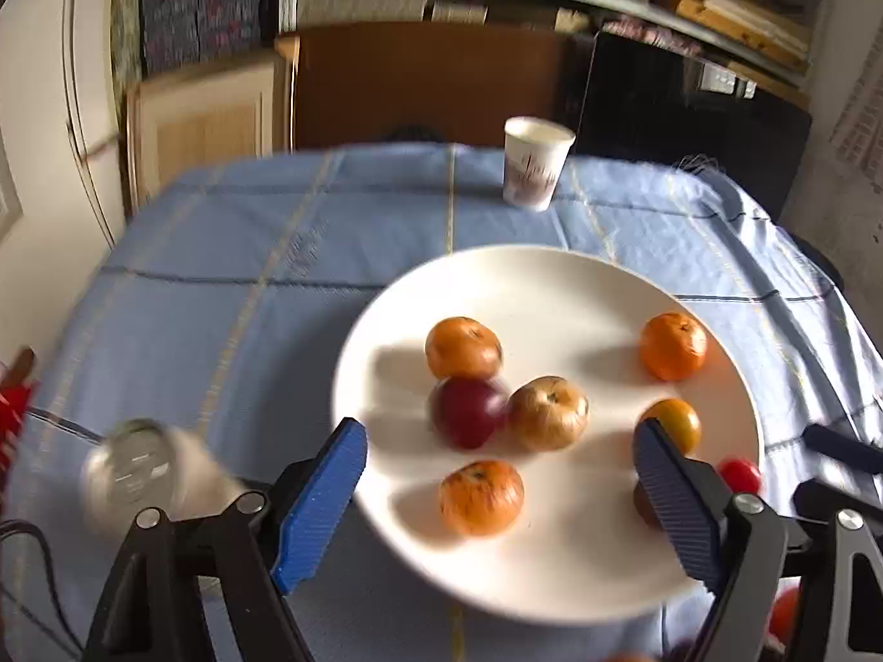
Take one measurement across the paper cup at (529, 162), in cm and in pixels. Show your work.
True span ≈ 5.9 cm
Opposite edges: (504, 155), (560, 172)
Span in the image = √((560 − 504)² + (172 − 155)²) = 59 px
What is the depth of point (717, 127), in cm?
107.4
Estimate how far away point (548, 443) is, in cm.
19.4
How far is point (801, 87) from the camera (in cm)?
105.3
